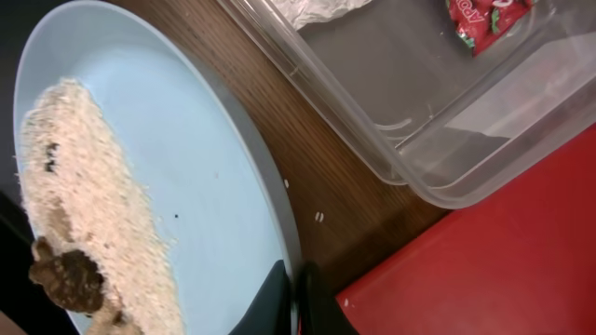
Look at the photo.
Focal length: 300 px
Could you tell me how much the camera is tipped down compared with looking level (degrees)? 81°
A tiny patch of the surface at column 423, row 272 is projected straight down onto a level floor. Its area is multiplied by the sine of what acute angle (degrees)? 88°
